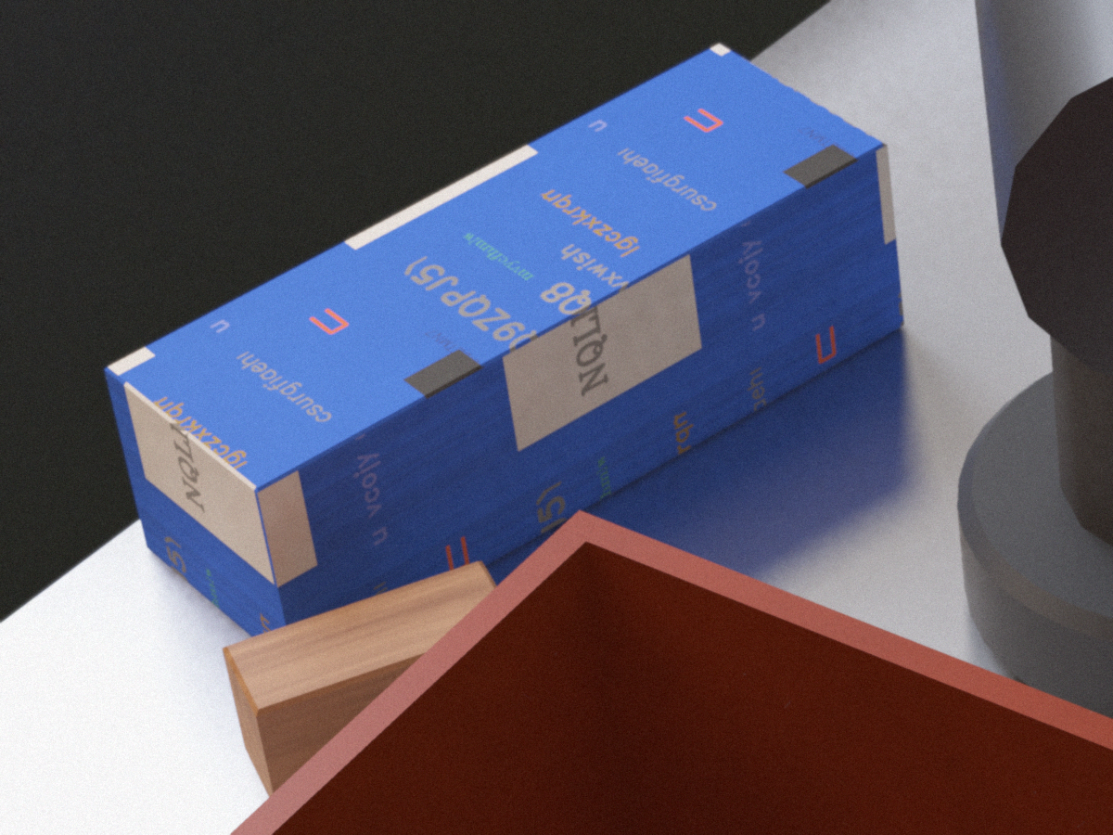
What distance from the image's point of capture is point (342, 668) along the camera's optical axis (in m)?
1.067

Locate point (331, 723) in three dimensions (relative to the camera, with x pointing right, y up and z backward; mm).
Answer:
(-56, -75, -1069)

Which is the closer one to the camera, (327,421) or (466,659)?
(466,659)

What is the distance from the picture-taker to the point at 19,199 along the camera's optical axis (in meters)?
1.377

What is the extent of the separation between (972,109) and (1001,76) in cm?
28.7

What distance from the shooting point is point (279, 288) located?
3.781 feet

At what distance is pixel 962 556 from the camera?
1102 mm

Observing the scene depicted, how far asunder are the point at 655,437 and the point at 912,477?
2.75 inches

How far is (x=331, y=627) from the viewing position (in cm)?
108.0

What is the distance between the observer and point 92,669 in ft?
3.726

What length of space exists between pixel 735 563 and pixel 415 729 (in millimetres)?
225

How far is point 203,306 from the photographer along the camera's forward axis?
1.462 meters

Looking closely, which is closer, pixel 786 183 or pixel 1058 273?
pixel 1058 273

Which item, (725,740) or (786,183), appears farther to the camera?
(786,183)

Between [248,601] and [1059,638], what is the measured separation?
0.215 meters

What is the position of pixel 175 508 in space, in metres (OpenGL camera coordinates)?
(-0.100, -0.024, -1.139)

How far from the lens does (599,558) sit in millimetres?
960
